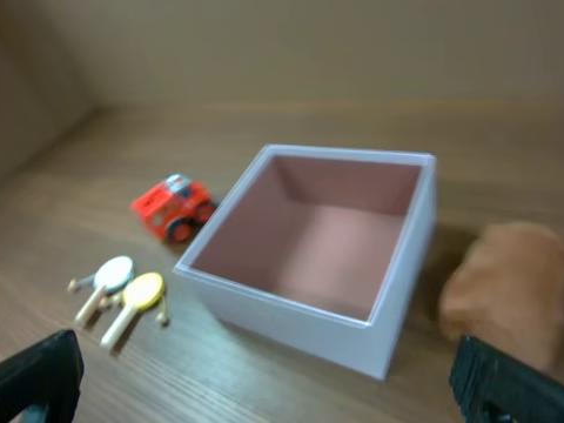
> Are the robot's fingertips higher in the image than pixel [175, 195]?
No.
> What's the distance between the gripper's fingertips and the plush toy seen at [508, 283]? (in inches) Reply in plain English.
Close to 9.3 inches.
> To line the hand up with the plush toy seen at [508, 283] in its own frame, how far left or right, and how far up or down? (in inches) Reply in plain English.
Move 6.4 inches to the right and 3.4 inches down.
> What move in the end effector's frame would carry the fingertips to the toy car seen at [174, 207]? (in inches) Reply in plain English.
In the end effector's own frame, reaching the toy car seen at [174, 207] takes a move of 5.2 inches to the left, 5.2 inches down and 15.0 inches forward.
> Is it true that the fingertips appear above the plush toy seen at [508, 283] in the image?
No.
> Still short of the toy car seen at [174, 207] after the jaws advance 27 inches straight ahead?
no
